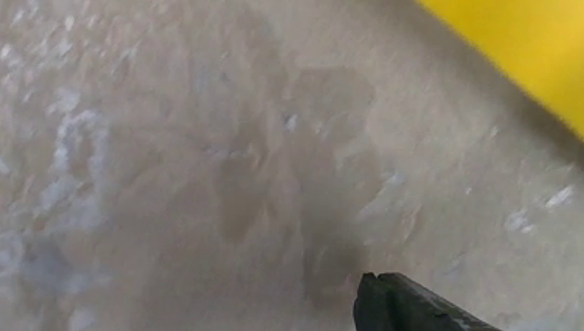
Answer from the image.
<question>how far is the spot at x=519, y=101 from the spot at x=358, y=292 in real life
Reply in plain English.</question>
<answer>Taking depth into account, the spot at x=358, y=292 and the spot at x=519, y=101 are 5.6 centimetres apart.</answer>
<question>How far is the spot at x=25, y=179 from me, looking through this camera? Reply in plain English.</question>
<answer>The distance from the camera to the spot at x=25, y=179 comes out to 15.6 centimetres.</answer>
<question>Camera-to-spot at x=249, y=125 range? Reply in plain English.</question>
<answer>Relative to the camera, the spot at x=249, y=125 sits at a depth of 15.4 centimetres.</answer>
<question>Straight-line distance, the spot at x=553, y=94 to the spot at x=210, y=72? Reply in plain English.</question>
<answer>The direct distance between the spot at x=553, y=94 and the spot at x=210, y=72 works out to 7.1 centimetres.</answer>
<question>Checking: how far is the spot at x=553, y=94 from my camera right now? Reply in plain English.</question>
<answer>The distance between the lens and the spot at x=553, y=94 is 13.7 centimetres.</answer>
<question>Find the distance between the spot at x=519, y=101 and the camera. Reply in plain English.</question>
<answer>Relative to the camera, the spot at x=519, y=101 sits at a depth of 15.4 centimetres.</answer>
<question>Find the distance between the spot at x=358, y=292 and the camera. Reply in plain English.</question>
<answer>The depth of the spot at x=358, y=292 is 15.9 centimetres.</answer>
